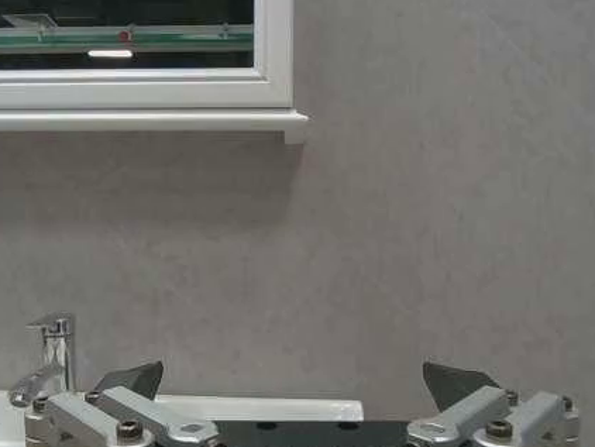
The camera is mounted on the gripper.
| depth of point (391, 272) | 791 mm |
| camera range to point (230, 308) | 782 mm |
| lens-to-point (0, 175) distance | 785 mm |
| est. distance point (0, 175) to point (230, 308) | 389 mm |
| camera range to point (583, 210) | 796 mm |
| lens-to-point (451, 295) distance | 792 mm |
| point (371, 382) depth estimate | 785 mm |
